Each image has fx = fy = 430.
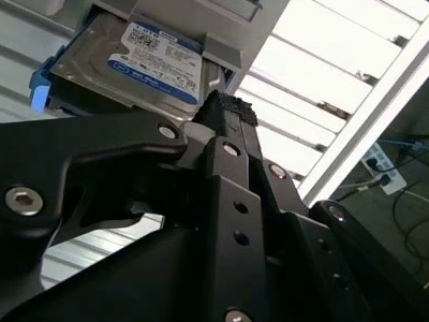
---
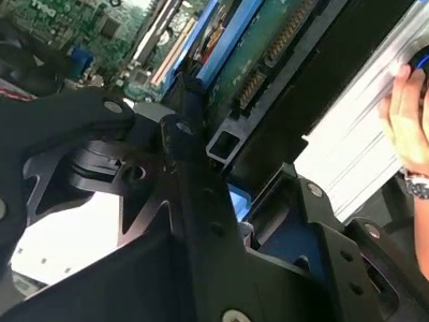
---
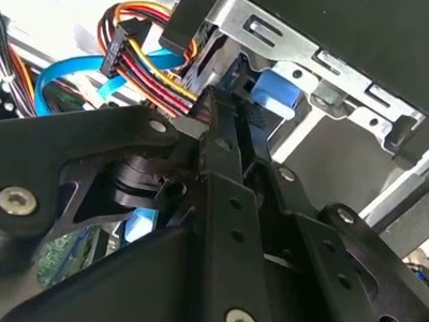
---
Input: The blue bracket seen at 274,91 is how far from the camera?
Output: The depth at the blue bracket seen at 274,91 is 0.149 meters.
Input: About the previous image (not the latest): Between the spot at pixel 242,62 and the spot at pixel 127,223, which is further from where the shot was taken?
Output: Ranking the spot at pixel 127,223 and the spot at pixel 242,62 by depth, the farther comes out as the spot at pixel 242,62.
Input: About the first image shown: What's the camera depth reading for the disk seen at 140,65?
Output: Seen from the camera, the disk seen at 140,65 lies at a depth of 0.263 meters.
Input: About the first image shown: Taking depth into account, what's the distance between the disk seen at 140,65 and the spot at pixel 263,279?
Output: Measured point to point, the disk seen at 140,65 and the spot at pixel 263,279 are 0.210 meters apart.
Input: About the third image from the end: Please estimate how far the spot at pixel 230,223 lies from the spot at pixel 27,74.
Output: The estimated distance from the spot at pixel 27,74 to the spot at pixel 230,223 is 0.352 meters.
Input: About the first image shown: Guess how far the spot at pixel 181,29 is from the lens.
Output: The spot at pixel 181,29 appears at a camera distance of 0.344 meters.
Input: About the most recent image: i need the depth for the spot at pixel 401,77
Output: Relative to the camera, the spot at pixel 401,77 sits at a depth of 0.131 meters.
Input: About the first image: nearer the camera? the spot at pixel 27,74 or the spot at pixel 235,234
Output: Of the spot at pixel 27,74 and the spot at pixel 235,234, the camera is closer to the spot at pixel 235,234.
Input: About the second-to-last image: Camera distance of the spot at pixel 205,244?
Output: From the look of it, the spot at pixel 205,244 is 0.077 meters from the camera.
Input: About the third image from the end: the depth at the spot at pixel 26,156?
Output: The spot at pixel 26,156 is at a depth of 0.080 meters.
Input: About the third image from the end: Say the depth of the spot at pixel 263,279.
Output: From the look of it, the spot at pixel 263,279 is 0.077 meters from the camera.
